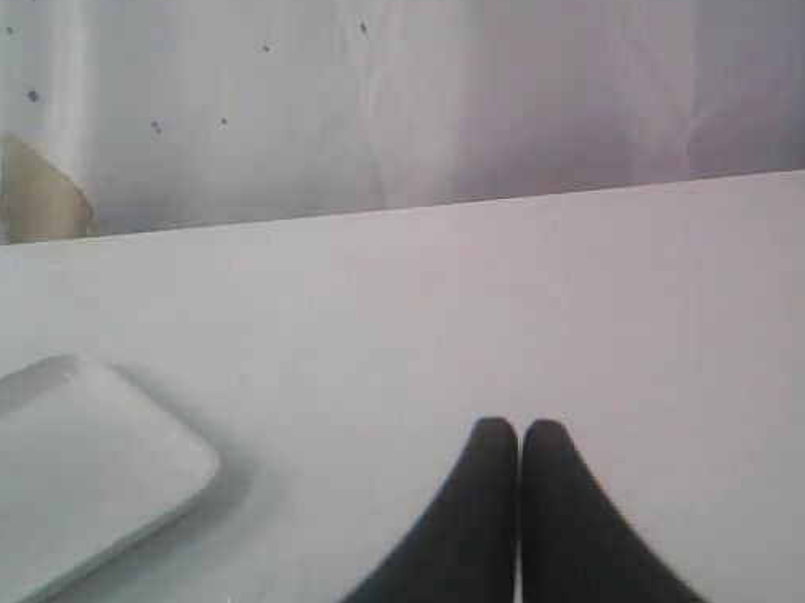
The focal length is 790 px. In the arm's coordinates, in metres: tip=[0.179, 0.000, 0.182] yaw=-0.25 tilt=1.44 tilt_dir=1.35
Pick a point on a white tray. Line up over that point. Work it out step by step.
White tray: at (98, 467)
Where the gripper would land: below the image
Gap right in the image ≈ -0.265 m
Gap up in the image ≈ 0.265 m
Image right, in the arm's axes = (cos(yaw), sin(yaw)) = (cos(-0.25), sin(-0.25)) = (0.969, -0.247)
Image up, in the arm's axes = (-sin(yaw), cos(yaw)) = (0.247, 0.969)
Move = gap right * image right + gap up * image up = -0.265 * (0.969, -0.247) + 0.265 * (0.247, 0.969) = (-0.191, 0.322) m
Goal = tip + move = (0.179, 0.000) + (-0.191, 0.322) = (-0.012, 0.322) m
Length of the move = sqrt((-0.191)^2 + 0.322^2) = 0.374 m
Lined up before moving (within 0.02 m)? 0.374 >= 0.02, so no
